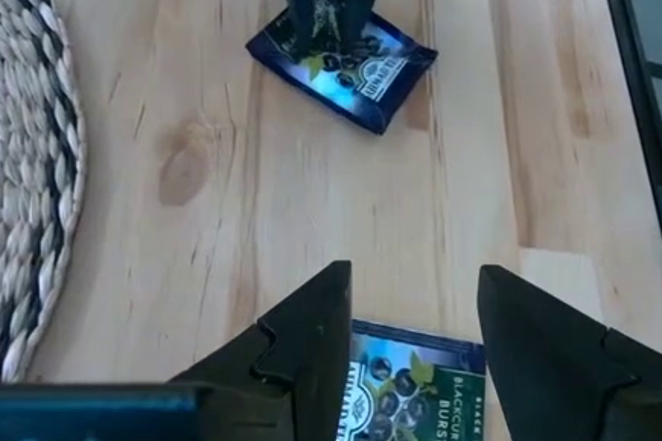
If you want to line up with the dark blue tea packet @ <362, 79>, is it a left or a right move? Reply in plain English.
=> The dark blue tea packet @ <362, 79> is positioned to the gripper's left.
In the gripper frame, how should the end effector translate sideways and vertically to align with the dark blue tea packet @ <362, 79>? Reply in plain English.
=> To line the gripper up with the dark blue tea packet @ <362, 79> in its own frame, it should move 19 millimetres to the left and 30 millimetres up.
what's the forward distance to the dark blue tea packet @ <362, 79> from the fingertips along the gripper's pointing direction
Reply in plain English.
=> Counting only the direction the gripper points, the dark blue tea packet @ <362, 79> is ahead of the jaw tips by 141 millimetres.
